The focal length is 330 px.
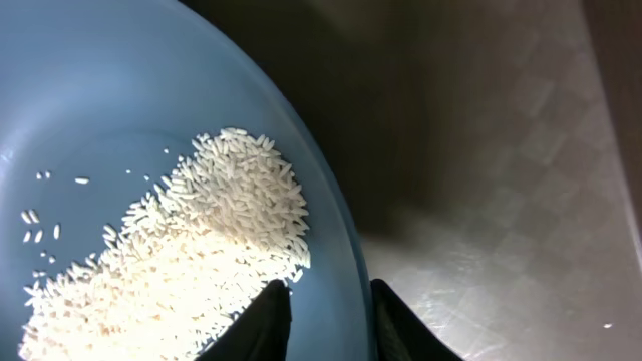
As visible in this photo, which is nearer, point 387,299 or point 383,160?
point 387,299

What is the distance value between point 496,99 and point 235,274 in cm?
11.5

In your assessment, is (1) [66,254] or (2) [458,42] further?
(1) [66,254]

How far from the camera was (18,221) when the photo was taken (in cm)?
14.9

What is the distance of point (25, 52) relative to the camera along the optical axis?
0.13 m

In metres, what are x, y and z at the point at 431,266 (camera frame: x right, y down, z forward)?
(0.041, 0.032, 0.122)

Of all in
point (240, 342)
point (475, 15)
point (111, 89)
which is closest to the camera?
point (240, 342)

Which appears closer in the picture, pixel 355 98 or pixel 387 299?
pixel 387 299

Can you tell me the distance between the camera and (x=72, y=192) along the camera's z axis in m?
0.14

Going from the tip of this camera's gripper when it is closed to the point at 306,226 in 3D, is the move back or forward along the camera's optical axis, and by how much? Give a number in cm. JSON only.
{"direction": "forward", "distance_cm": 2.4}

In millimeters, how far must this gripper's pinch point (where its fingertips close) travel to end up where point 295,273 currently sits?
30

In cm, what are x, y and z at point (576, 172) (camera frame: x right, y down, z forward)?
(8.6, -0.3, 11.0)

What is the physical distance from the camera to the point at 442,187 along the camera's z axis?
0.388 ft

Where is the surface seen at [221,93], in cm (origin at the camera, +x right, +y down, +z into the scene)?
(-3.8, -3.2, 12.0)

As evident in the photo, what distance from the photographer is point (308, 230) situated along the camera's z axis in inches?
4.73

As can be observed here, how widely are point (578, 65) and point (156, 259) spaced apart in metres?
0.17

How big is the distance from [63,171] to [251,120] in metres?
0.09

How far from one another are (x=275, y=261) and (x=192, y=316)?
4.4cm

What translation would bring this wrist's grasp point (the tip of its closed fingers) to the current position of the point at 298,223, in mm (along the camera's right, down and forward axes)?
(-8, -18, 26)

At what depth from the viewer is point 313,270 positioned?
12.0cm

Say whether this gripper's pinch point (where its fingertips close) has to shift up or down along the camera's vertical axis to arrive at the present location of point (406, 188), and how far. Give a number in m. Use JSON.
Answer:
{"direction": "up", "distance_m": 0.031}

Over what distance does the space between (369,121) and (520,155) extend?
0.05 metres

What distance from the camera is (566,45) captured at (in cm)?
10.7

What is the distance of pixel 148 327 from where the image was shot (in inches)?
5.36

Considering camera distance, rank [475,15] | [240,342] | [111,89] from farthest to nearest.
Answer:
[111,89] → [475,15] → [240,342]

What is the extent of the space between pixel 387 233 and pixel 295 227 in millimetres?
35

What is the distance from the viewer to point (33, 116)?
0.461 ft
